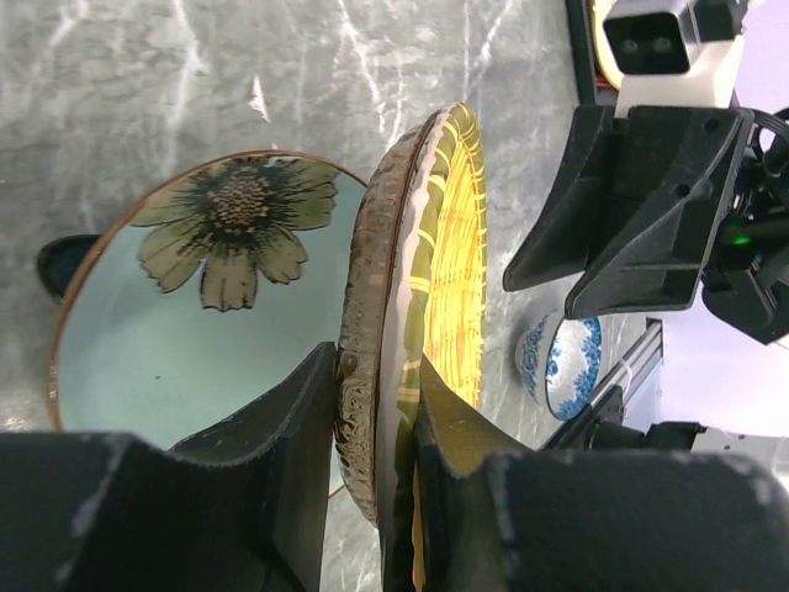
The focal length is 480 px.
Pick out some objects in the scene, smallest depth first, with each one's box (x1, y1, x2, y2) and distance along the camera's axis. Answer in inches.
- black spoon: [36, 234, 100, 301]; 7.8 in
- light blue flower plate: [49, 150, 365, 449]; 9.0 in
- blue and white bowl: [515, 312, 602, 421]; 21.0 in

